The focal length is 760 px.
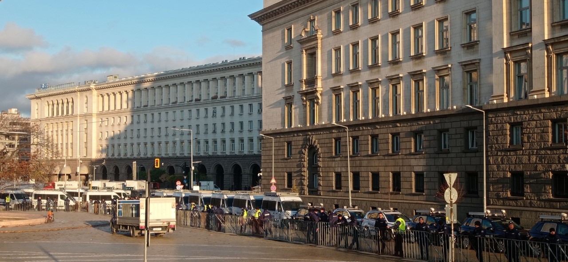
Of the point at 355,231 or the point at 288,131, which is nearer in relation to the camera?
the point at 355,231

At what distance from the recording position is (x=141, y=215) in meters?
39.3

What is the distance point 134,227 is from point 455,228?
56.6ft

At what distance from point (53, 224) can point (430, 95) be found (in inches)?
1069

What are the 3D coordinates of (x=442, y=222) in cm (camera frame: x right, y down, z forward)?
(688, 398, 3288)

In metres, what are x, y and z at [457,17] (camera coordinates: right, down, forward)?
(11.37, -7.40, 49.62)

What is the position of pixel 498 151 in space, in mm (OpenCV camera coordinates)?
(12757, 1214, 45094)

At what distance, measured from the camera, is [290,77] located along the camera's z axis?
224ft

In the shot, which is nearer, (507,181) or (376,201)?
(507,181)

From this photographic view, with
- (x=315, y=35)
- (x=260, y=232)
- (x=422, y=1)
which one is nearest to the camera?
(x=260, y=232)

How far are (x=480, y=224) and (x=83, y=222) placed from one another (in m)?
32.6

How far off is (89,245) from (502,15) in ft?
88.6

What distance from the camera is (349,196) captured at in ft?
180

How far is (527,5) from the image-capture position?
144 feet

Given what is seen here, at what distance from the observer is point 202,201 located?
205 feet

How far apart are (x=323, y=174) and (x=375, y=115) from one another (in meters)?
8.30

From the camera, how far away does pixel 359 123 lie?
58594mm

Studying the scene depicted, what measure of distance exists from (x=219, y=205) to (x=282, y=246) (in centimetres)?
2472

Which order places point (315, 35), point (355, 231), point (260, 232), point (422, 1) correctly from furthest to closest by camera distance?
1. point (315, 35)
2. point (422, 1)
3. point (260, 232)
4. point (355, 231)

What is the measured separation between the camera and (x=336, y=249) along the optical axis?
1318 inches

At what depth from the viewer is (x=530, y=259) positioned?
2439 centimetres

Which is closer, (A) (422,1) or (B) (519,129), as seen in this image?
(B) (519,129)

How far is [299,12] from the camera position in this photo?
6700cm
